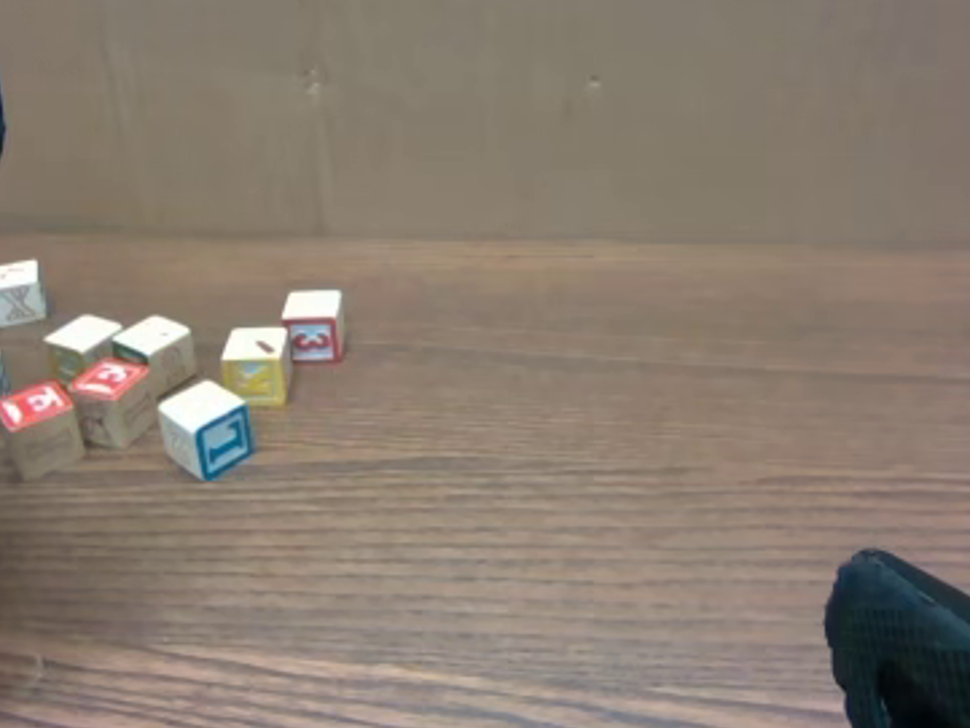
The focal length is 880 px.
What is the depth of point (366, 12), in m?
0.579
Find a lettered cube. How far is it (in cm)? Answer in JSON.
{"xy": [114, 388], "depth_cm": 42.1}
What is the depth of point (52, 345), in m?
0.462
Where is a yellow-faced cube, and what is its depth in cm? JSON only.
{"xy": [79, 345], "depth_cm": 45.9}
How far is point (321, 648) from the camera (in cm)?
31.3
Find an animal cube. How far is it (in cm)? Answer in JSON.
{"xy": [202, 415], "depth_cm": 39.6}
